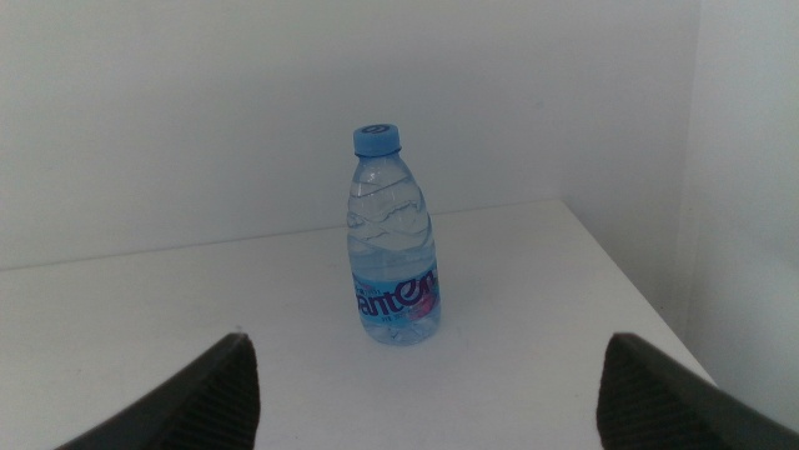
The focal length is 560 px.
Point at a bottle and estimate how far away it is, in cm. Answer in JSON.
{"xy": [390, 236], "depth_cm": 39.5}
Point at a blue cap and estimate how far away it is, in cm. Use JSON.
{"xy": [376, 138], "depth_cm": 37.5}
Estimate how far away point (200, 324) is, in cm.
49.3
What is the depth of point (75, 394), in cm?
41.9
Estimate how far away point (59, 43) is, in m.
0.558
